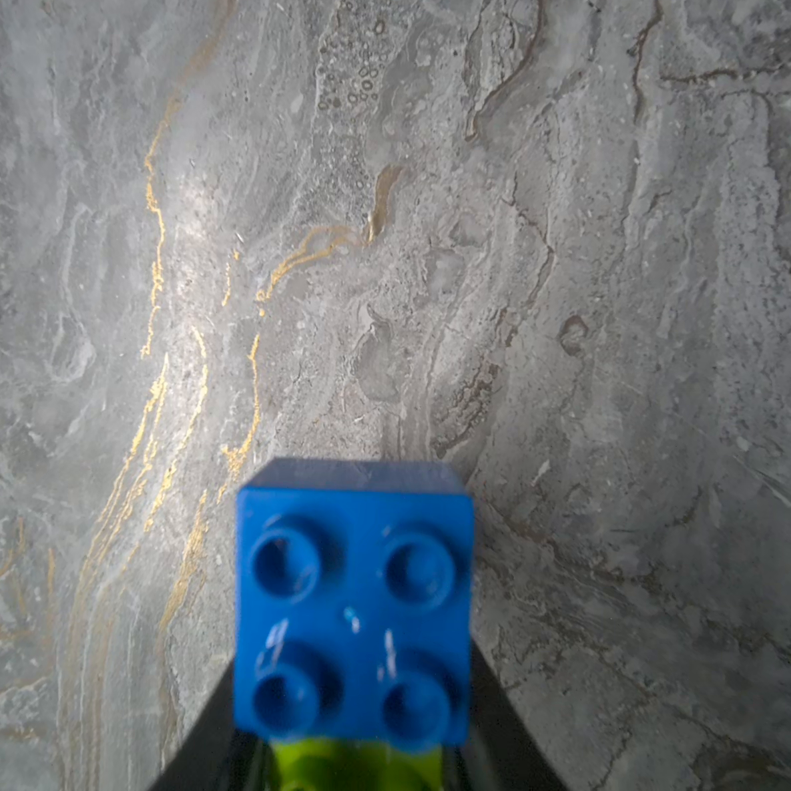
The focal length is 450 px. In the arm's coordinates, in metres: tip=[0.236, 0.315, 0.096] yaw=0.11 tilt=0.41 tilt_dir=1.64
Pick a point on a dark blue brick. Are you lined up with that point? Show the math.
Dark blue brick: at (357, 599)
Spot straight below the gripper: (362, 638)
Error right in the image ≈ -0.001 m
Error up in the image ≈ 0.025 m
Image right, in the arm's axes = (cos(yaw), sin(yaw)) = (cos(0.11), sin(0.11)) = (0.994, 0.110)
Image up, in the arm's axes = (-sin(yaw), cos(yaw)) = (-0.110, 0.994)
Move = error right × image right + error up × image up = -0.001 × (0.994, 0.110) + 0.025 × (-0.110, 0.994) = (-0.004, 0.025) m
New position = tip + move = (0.236, 0.315) + (-0.004, 0.025) = (0.232, 0.340) m
Length of the move = √((-0.004)² + 0.025²) = 0.025 m
Lined up (within 0.02 m)? 0.025 ≥ 0.02, so no
